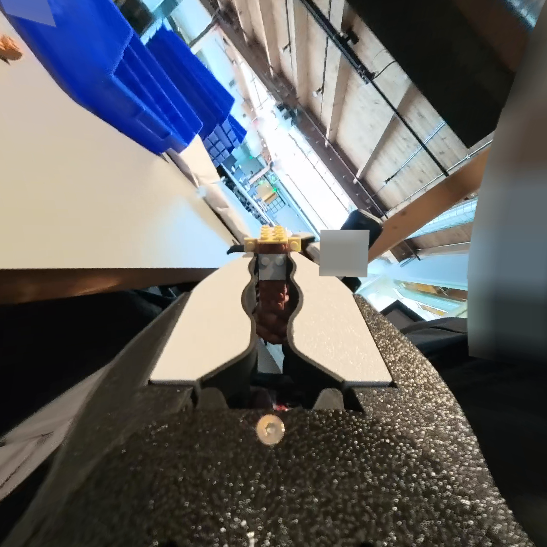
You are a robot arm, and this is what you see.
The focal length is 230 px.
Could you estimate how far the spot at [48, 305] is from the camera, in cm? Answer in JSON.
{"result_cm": 22.8}
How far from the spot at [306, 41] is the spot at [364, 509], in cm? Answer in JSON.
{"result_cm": 633.0}
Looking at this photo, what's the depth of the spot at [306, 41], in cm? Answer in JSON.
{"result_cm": 443.1}
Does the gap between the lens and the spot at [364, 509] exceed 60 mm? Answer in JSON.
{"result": false}
